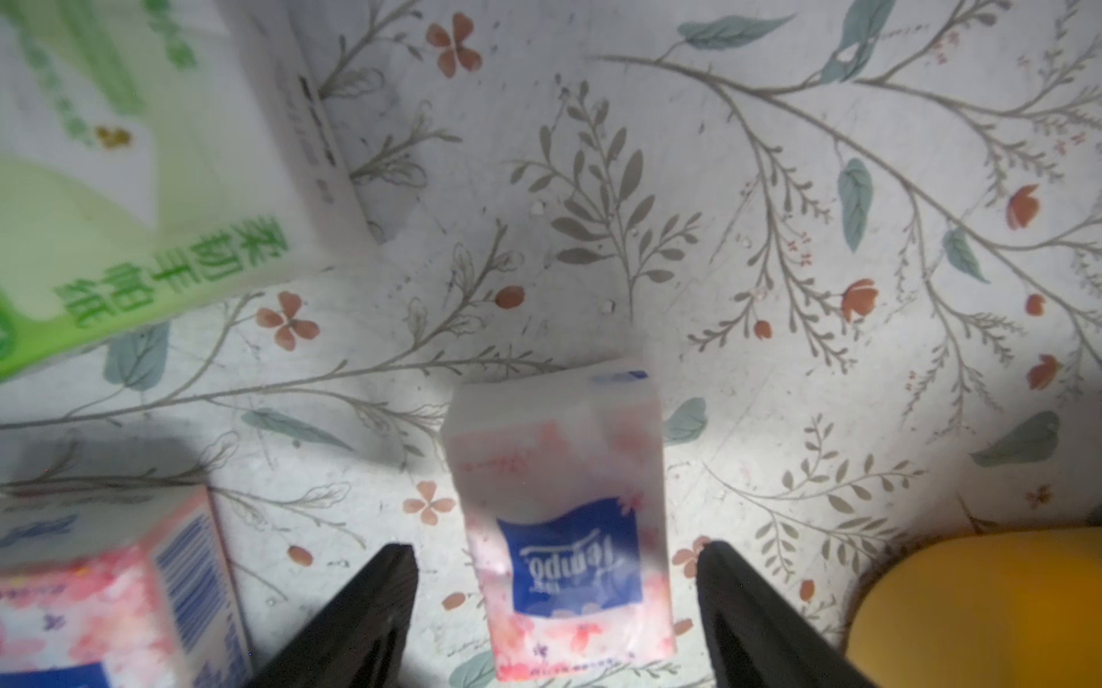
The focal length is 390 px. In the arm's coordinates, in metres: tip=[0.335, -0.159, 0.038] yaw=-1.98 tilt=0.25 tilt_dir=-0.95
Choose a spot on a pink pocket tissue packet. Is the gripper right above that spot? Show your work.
Pink pocket tissue packet: pixel (560, 518)
Spot straight below the gripper: (550, 562)
Error right in the picture ≈ 0.002 m
Error up in the picture ≈ 0.016 m
Picture right, in the arm's axes = (cos(yaw), sin(yaw)) = (cos(-1.98), sin(-1.98)) = (-0.398, -0.917)
Picture up, in the arm's axes = (-sin(yaw), cos(yaw)) = (0.917, -0.398)
Move = error right × picture right + error up × picture up = 0.002 × (-0.398, -0.917) + 0.016 × (0.917, -0.398) = (0.014, -0.008) m
Goal = tip + move = (0.335, -0.159) + (0.014, -0.008) = (0.349, -0.167) m
Length of the move = √(0.014² + (-0.008)²) = 0.016 m
Lined up (within 0.02 m)? 0.016 < 0.02, so yes
